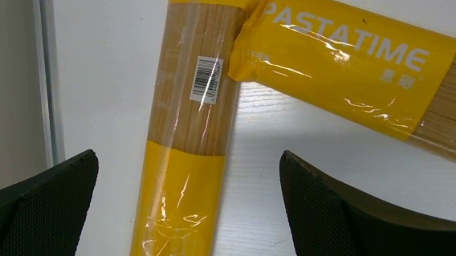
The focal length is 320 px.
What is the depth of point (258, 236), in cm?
29.6
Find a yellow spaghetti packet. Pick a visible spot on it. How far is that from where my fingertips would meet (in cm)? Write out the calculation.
Where the fingertips would meet: pixel (186, 154), depth: about 14.9 cm
Yellow spaghetti packet: pixel (372, 68), depth: about 23.7 cm
Forward = object depth - fingertip depth = 23.7 - 14.9 = 8.8 cm
Right of the fingertips: about 13.8 cm
Down from the fingertips: about -5.5 cm
Total distance = sqrt(forward^2 + right^2 + down^2) = sqrt(8.8^2 + 13.8^2 + (-5.5)^2) = 17.3 cm
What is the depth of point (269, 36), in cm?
26.1
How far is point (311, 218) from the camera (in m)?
0.103
